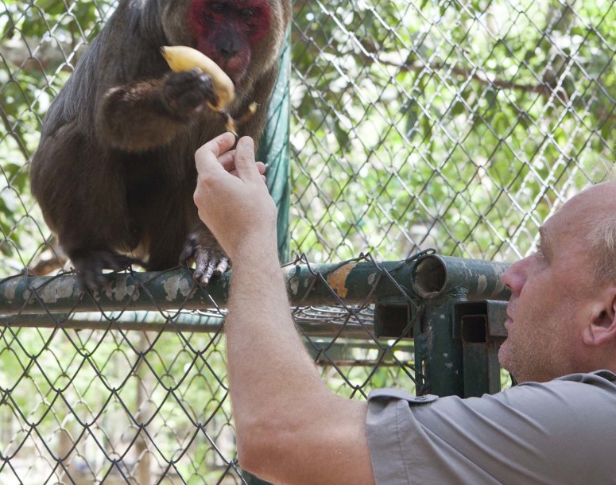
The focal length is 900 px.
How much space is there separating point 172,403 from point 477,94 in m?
8.10

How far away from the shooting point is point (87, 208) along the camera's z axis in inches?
138

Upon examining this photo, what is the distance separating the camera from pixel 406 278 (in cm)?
182

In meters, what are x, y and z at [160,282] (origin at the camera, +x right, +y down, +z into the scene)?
(-0.40, 0.11, 2.42)

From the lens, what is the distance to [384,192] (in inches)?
194

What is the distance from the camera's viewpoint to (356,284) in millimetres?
1939

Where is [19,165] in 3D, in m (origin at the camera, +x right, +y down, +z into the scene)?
(-1.91, -0.51, 5.85)

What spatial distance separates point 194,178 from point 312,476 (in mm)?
2307

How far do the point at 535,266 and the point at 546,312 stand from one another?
12cm

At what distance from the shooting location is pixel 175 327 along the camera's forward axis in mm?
2533

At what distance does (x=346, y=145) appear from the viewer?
5.25 m

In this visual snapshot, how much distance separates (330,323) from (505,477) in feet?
6.82

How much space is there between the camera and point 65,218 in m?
3.53

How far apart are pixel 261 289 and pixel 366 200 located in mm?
3496

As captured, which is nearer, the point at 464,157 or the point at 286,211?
the point at 286,211

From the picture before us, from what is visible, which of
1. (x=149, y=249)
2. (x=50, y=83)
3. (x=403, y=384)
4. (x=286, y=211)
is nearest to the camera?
(x=286, y=211)

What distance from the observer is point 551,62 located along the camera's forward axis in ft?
17.1

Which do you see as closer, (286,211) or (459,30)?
(286,211)

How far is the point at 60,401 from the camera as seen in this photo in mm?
10840

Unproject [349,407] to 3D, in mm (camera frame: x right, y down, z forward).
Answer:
(72, 287, 1577)

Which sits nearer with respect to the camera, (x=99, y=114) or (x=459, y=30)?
(x=99, y=114)

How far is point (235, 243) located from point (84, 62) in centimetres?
236

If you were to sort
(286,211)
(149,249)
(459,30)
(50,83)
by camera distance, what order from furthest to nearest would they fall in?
(459,30), (50,83), (149,249), (286,211)
